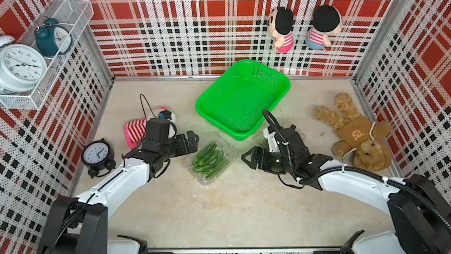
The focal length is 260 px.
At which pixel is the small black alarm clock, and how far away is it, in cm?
(97, 156), 95.4 cm
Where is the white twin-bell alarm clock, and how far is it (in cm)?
(11, 67), 62.3 cm
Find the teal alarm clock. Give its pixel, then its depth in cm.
(52, 39), 72.3 cm
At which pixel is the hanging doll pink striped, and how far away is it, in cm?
(280, 23), 96.5 cm
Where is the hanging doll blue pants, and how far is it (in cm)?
(326, 19), 93.8 cm
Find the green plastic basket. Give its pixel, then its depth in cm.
(239, 102), 113.9 cm
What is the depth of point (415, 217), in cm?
43.6
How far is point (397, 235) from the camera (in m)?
0.467
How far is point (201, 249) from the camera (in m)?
0.797
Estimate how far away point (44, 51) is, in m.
0.731
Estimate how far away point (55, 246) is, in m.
0.422
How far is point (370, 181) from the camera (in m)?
0.520
